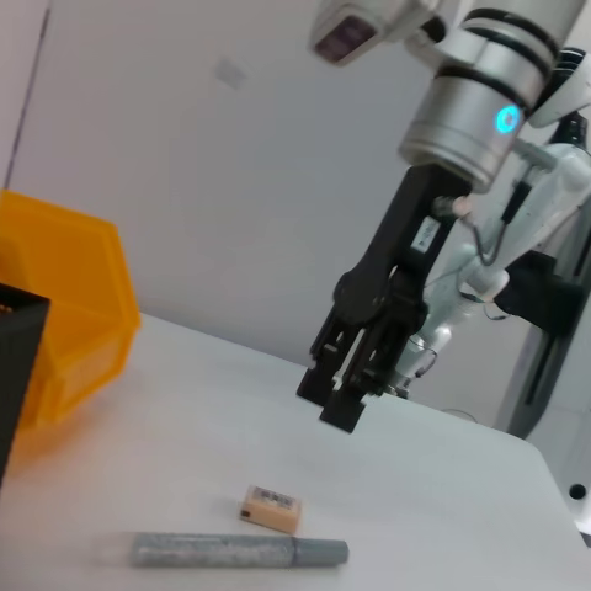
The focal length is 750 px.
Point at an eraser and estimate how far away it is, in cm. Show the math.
Location: (272, 507)
Opposite edges: (242, 501), (299, 518)
Span in the image = sqrt((299 - 242)^2 + (518 - 501)^2) = 59 px
True span ≈ 3.2 cm
Depth = focal length * true span / span in the image = 750 * 3.2 / 59 = 40.7 cm
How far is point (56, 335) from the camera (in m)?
0.48
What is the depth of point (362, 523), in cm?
45.0
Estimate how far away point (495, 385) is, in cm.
243.7
